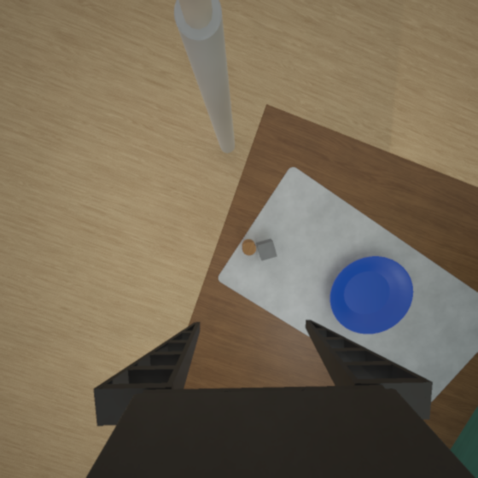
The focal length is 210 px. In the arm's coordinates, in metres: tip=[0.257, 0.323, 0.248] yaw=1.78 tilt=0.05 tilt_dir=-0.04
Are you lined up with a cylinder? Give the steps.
Cylinder: pixel (248, 247)
Where the gripper would land: (245, 251)
Error right in the picture ≈ 0.007 m
Error up in the picture ≈ 0.010 m
Picture right, in the arm's axes = (cos(yaw), sin(yaw)) = (cos(1.78), sin(1.78)) = (-0.208, 0.978)
Picture up, in the arm's axes = (-sin(yaw), cos(yaw)) = (-0.978, -0.208)
Move = error right · picture right + error up · picture up = 0.007 · (-0.208, 0.978) + 0.010 · (-0.978, -0.208) = (-0.011, 0.005) m
Goal = tip + move = (0.257, 0.323) + (-0.011, 0.005) = (0.246, 0.328) m
Distance to move = √((-0.011)² + 0.005²) = 0.012 m
Lined up (within 0.02 m)? 0.012 < 0.02, so yes
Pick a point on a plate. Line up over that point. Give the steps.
Plate: pixel (371, 294)
Where the gripper would land: (245, 251)
Error right in the picture ≈ 0.294 m
Error up in the picture ≈ -0.117 m
Picture right, in the arm's axes = (cos(yaw), sin(yaw)) = (cos(1.78), sin(1.78)) = (-0.208, 0.978)
Picture up, in the arm's axes = (-sin(yaw), cos(yaw)) = (-0.978, -0.208)
Move = error right · picture right + error up · picture up = 0.294 · (-0.208, 0.978) + (-0.117) · (-0.978, -0.208) = (0.053, 0.312) m
Goal = tip + move = (0.257, 0.323) + (0.053, 0.312) = (0.310, 0.635) m
Distance to move = √(0.053² + 0.312²) = 0.316 m
Lined up before moving (within 0.02 m)? 0.316 ≥ 0.02, so no
